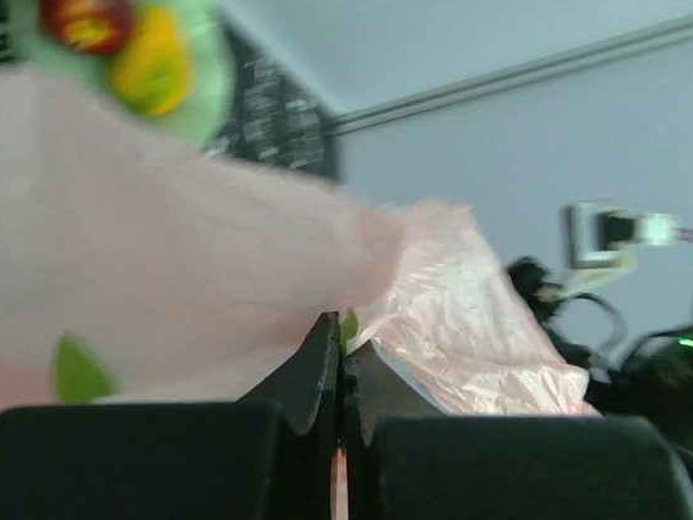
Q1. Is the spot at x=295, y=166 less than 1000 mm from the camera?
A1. Yes.

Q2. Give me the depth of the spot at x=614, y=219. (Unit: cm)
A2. 28.9

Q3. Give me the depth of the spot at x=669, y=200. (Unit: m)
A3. 0.739

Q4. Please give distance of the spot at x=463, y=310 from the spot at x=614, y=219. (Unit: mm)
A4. 185

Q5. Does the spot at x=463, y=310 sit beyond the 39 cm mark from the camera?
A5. No.

